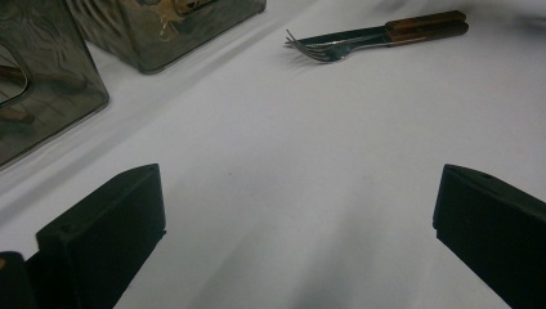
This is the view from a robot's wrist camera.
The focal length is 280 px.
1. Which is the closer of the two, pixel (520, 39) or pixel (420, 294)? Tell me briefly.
It looks like pixel (420, 294) is nearer.
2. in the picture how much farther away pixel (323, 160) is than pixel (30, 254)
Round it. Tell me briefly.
Roughly 2 inches.
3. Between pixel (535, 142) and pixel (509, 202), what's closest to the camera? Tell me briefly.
Pixel (509, 202) is nearer.
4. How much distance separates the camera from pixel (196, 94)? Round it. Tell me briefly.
Roughly 8 inches.
